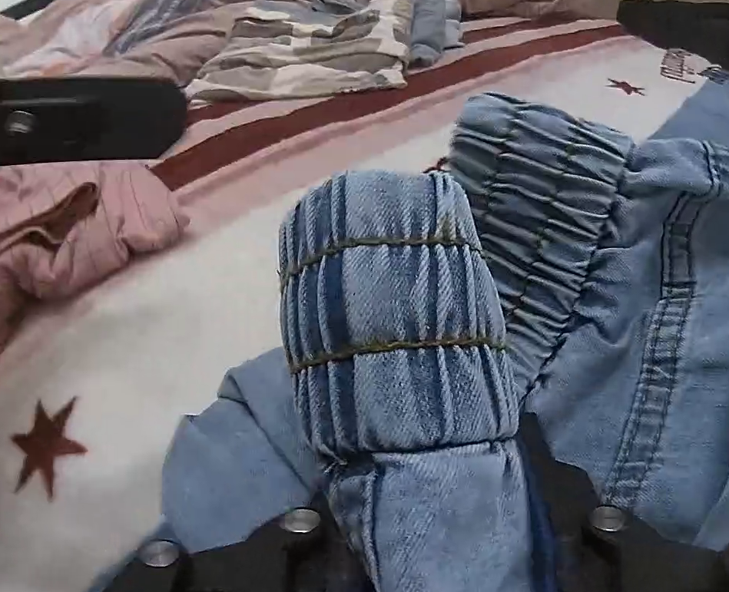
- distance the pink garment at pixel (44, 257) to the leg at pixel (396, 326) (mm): 244
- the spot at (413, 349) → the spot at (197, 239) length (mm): 223
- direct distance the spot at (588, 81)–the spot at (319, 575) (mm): 564
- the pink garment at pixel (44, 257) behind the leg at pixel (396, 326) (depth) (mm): 145
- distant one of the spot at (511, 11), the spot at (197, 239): spot at (511, 11)
